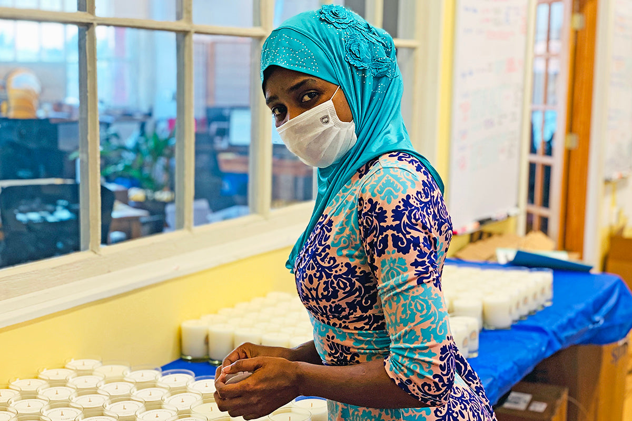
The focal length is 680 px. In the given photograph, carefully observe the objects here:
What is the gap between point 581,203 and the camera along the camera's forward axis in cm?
500

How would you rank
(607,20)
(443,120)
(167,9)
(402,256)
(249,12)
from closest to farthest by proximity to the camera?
(402,256), (443,120), (607,20), (249,12), (167,9)

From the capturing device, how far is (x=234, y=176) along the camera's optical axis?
21.4 feet

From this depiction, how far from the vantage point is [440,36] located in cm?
312

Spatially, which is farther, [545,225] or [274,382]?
[545,225]

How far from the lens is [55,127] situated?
4742 mm

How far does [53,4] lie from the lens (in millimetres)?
6758

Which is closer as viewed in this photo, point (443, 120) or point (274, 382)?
point (274, 382)

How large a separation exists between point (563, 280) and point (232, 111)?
4868 mm

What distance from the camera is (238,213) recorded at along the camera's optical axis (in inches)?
218

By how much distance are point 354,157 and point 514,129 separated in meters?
2.94

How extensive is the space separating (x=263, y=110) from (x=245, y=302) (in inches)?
25.9

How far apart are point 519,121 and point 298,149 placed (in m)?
2.99

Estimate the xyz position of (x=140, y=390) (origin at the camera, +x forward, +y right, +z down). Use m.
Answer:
(1.55, -0.40, 0.41)

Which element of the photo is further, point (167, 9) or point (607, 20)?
point (167, 9)

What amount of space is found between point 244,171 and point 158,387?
4882 millimetres

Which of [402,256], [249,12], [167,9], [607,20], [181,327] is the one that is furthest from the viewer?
[167,9]

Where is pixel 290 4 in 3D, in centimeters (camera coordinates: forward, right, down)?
(680, -25, -205)

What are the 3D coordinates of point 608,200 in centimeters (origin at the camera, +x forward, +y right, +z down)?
(521, 223, -8)

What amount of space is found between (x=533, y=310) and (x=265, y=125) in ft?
3.91

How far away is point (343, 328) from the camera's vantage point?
1.10 meters

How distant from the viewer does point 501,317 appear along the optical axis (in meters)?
2.32

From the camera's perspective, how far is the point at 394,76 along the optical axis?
3.70ft
